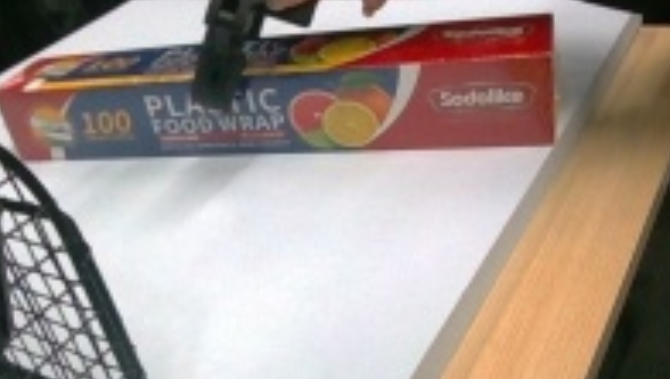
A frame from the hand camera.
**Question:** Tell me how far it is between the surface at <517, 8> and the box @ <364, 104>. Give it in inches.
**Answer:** 8.6in or so.

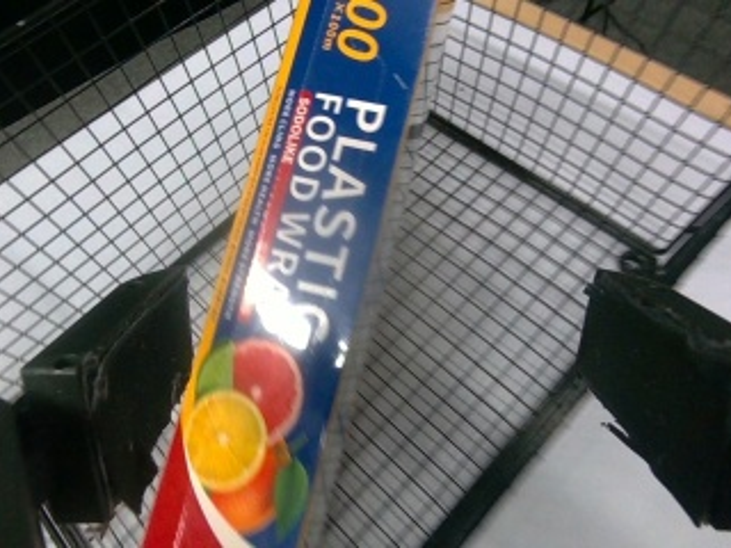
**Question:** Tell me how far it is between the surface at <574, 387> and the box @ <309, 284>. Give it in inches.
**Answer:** 6.3in or so.

